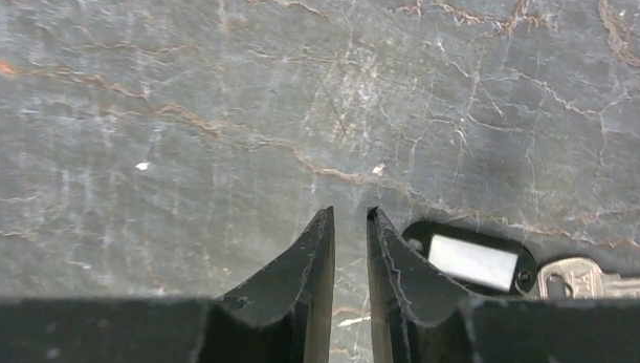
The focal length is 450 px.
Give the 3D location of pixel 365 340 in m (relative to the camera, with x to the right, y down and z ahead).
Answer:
(0.018, 0.063, 0.181)

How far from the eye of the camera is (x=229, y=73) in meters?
0.178

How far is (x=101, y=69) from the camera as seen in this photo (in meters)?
0.200

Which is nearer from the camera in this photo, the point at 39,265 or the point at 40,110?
the point at 40,110

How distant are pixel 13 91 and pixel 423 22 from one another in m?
0.193

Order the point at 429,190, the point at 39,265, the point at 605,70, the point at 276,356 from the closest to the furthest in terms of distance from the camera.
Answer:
1. the point at 276,356
2. the point at 605,70
3. the point at 429,190
4. the point at 39,265

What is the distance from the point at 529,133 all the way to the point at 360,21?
0.069 meters

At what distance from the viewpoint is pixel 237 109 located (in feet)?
0.591

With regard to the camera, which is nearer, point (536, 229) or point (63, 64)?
point (536, 229)

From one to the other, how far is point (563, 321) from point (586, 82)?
12.8 cm

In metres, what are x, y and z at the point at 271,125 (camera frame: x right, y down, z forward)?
(-0.018, -0.022, 0.176)

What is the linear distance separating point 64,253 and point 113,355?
0.747 ft

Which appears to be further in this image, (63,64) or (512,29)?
(63,64)

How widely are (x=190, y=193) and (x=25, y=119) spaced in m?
0.094

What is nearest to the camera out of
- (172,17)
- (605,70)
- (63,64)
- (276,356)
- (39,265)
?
(276,356)

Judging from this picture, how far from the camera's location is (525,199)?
0.148m

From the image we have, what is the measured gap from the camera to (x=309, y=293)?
82mm

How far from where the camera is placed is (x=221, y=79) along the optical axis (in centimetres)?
18.0

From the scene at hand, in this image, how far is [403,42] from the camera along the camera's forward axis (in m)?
0.152

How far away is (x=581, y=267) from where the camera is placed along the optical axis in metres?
0.146

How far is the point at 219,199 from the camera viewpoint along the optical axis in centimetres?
19.2

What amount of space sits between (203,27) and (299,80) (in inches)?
1.75

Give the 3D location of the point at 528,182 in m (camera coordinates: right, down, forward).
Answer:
(0.070, 0.000, 0.146)
